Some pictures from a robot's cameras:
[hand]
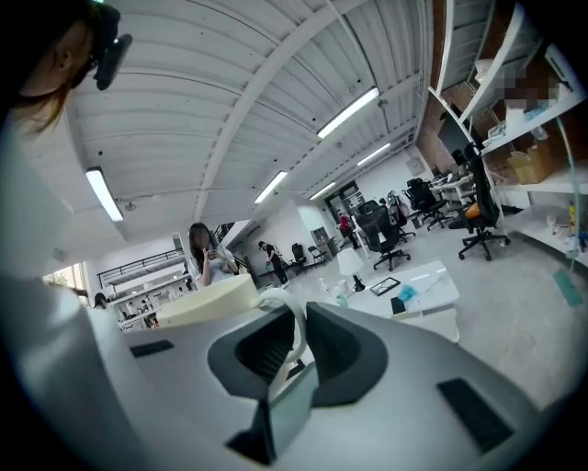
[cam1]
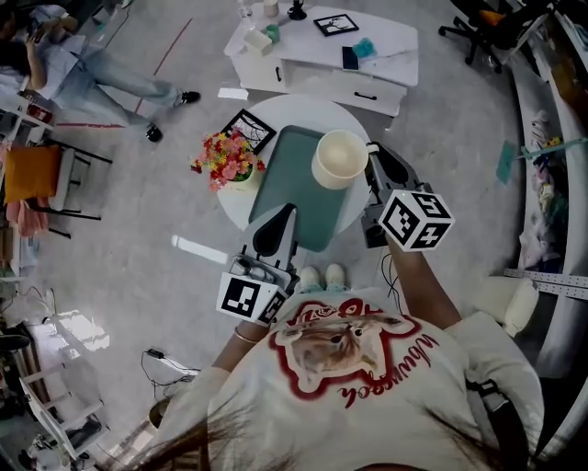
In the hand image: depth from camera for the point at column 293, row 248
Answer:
5.38 m.
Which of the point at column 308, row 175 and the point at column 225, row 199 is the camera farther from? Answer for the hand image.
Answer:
The point at column 308, row 175.
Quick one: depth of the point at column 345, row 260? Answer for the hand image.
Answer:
1.09 m.
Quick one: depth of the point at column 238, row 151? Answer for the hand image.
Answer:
2.19 m.
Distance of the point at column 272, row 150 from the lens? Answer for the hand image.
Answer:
2.60 m.
